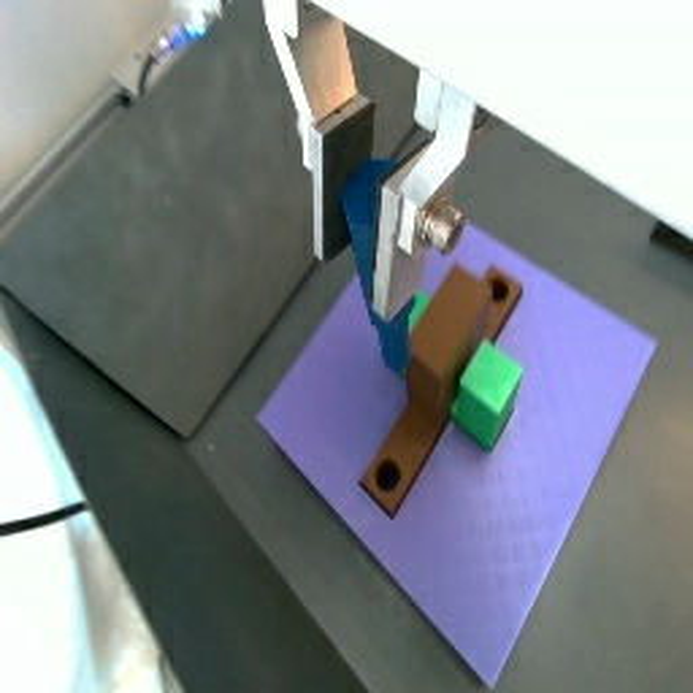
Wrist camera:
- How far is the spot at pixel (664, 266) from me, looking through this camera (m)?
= 0.400
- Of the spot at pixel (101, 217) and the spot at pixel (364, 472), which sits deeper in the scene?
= spot at pixel (101, 217)
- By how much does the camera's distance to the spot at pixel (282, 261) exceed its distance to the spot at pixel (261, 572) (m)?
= 0.111
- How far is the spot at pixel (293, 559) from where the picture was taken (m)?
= 0.374
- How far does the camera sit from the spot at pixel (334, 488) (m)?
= 0.334
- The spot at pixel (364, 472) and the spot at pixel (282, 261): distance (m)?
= 0.212
